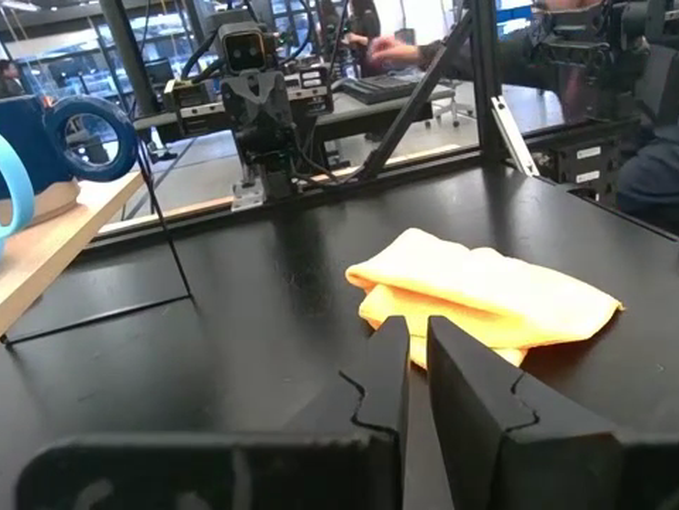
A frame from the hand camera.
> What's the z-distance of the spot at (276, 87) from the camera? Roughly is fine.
21in
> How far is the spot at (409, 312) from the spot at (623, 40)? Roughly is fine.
26in
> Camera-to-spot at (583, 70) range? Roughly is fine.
31in
